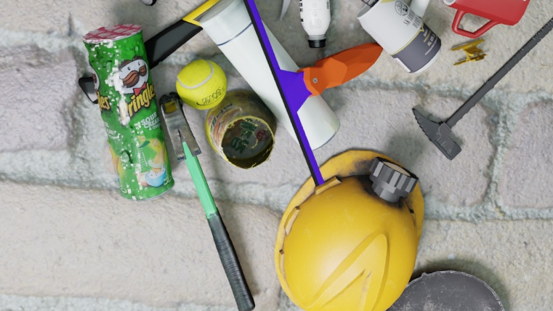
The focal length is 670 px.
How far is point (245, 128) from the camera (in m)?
0.82
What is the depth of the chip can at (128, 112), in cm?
84.9
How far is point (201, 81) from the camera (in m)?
0.85
